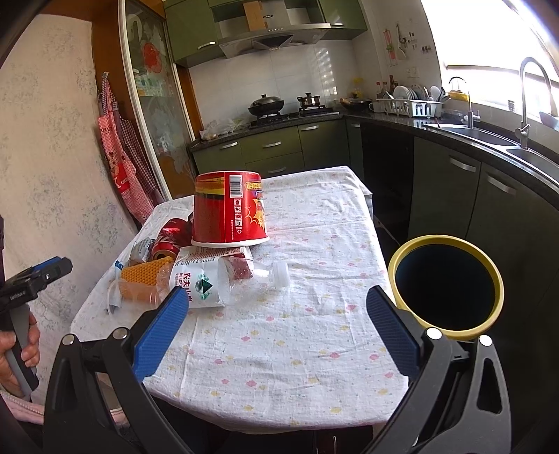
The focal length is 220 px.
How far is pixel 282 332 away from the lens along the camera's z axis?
0.223 m

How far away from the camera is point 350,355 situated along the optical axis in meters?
0.181

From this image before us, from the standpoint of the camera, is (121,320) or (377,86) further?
(377,86)

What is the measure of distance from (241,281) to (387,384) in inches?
9.11

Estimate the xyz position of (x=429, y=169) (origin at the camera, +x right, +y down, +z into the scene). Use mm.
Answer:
(631, -247, 703)

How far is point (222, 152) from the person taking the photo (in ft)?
5.201

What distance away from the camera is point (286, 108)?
1.845 metres

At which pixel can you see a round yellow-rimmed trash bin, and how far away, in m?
(445, 283), 0.336 m

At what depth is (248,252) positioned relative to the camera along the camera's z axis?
1.019 feet

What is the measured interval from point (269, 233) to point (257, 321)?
18.8 cm

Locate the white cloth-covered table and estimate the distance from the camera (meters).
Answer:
(289, 342), 0.210 meters

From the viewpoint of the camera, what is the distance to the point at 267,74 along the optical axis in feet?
5.503

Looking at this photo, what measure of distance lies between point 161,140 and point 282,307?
4.450ft

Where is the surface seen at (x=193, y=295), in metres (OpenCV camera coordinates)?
(-0.103, 0.083, 0.240)

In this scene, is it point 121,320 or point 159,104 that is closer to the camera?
point 121,320

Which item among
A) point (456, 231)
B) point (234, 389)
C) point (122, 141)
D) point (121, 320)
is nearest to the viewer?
point (234, 389)

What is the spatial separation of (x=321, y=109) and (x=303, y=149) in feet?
1.465

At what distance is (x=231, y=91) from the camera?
174.1 cm

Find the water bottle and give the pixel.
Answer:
(217,283)

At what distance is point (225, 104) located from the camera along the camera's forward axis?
180.3cm
